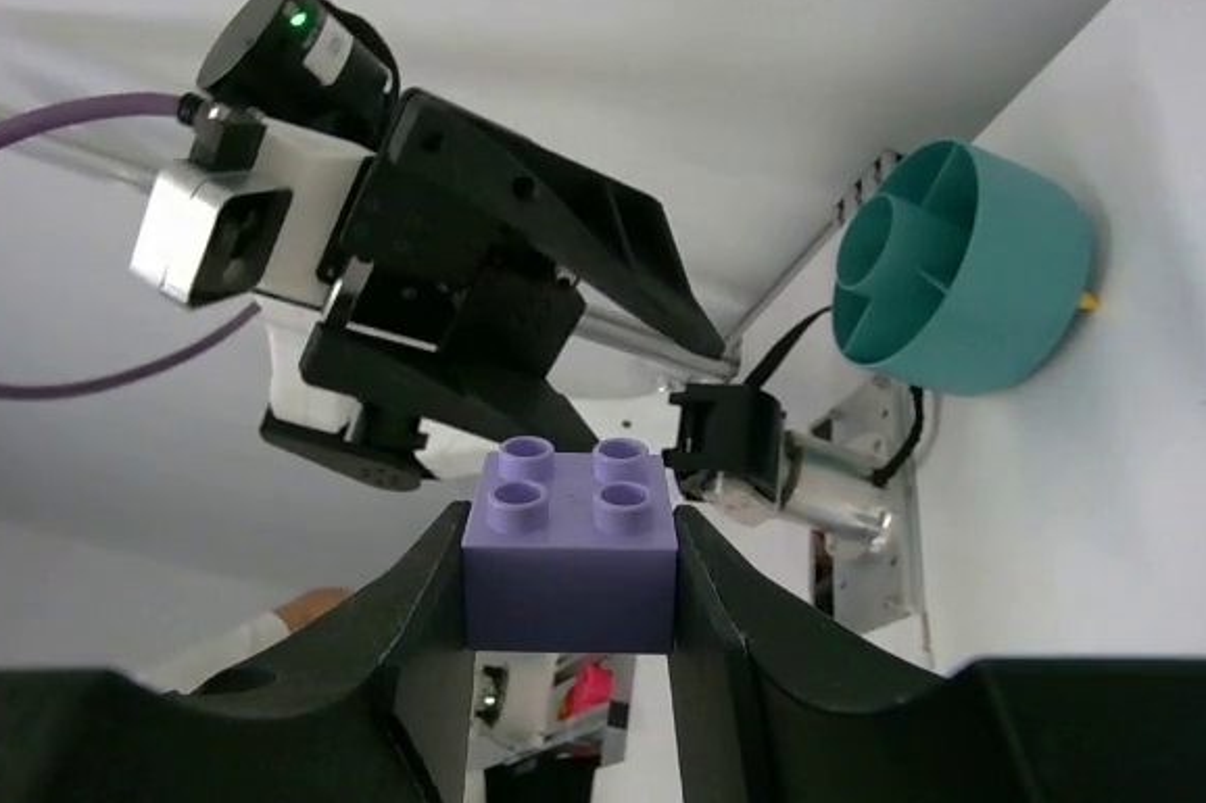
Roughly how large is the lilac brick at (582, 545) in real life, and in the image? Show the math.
Actual size ≈ 3.1 cm
Endpoints: (464, 545), (677, 545)
Size in pixels = 677 - 464 = 213 px
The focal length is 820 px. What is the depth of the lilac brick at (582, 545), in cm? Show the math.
Depth = focal length · actual size / size in pixels = 820 · 3.1 / 213 = 11.9 cm
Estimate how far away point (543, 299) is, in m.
0.322
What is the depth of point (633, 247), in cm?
28.8
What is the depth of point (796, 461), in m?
0.583
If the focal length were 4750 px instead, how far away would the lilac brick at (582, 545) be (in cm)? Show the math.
Depth = focal length · actual size / size in pixels = 4750 · 3.1 / 213 = 69.1 cm
